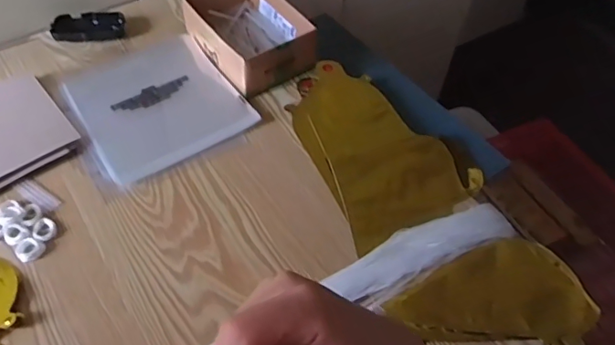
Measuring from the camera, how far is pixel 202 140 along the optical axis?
0.673 m

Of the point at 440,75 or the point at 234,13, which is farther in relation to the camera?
the point at 440,75

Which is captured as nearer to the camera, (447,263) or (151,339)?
(151,339)

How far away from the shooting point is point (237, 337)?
0.691 ft

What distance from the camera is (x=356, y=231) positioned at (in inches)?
23.67

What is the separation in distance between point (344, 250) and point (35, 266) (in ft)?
1.130

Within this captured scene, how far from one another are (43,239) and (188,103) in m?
0.261

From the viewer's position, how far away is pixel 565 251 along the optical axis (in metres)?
1.114

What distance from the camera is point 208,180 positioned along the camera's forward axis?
635 millimetres

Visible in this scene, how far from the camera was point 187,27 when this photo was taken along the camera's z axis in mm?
779

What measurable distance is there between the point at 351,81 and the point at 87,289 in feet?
1.480

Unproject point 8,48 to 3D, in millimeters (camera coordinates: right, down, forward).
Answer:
(-478, -198, 777)

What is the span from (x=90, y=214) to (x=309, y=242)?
260 mm

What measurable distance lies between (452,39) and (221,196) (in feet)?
4.450

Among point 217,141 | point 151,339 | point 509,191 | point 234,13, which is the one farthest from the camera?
point 509,191

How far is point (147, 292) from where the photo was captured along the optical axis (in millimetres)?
541

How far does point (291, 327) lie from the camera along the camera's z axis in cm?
22.1

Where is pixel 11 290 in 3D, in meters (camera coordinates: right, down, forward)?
(-0.312, 0.125, 0.522)

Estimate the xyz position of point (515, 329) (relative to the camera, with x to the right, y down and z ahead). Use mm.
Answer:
(212, 161, 550)

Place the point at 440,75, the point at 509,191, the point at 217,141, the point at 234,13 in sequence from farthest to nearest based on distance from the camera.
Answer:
1. the point at 440,75
2. the point at 509,191
3. the point at 234,13
4. the point at 217,141

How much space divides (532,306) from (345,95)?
0.352 metres

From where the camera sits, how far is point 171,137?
2.202ft
